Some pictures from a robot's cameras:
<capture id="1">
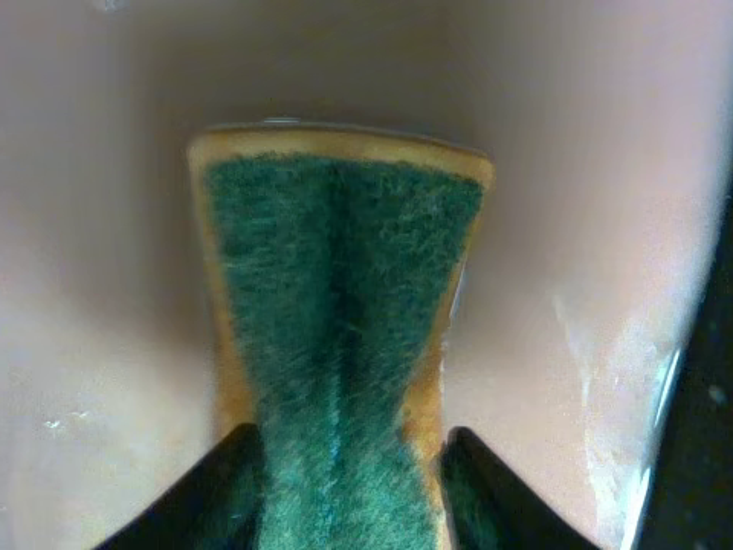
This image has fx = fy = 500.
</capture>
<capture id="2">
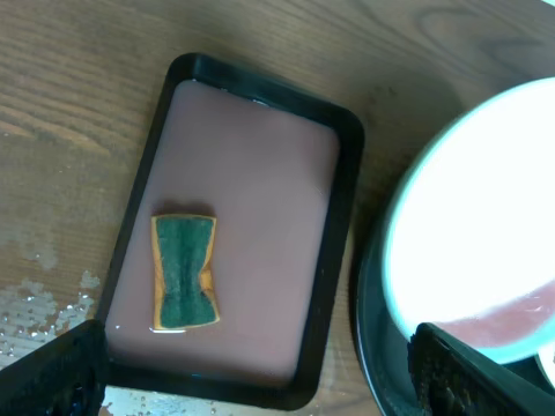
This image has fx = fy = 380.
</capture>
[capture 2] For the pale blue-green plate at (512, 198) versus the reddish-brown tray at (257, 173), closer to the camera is the pale blue-green plate.
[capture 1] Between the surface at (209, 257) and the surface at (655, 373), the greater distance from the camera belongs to the surface at (655, 373).
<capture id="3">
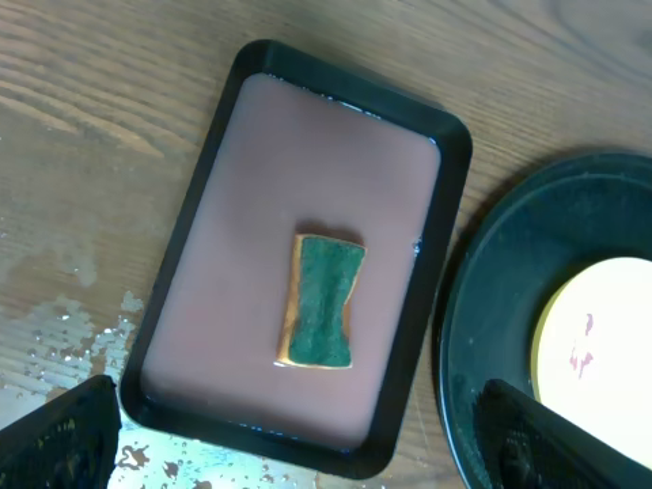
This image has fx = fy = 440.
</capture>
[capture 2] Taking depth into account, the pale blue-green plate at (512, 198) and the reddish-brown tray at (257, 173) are 20.3 cm apart.
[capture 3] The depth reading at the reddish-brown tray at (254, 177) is 32.8 cm.
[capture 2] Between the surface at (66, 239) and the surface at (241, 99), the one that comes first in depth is the surface at (66, 239).
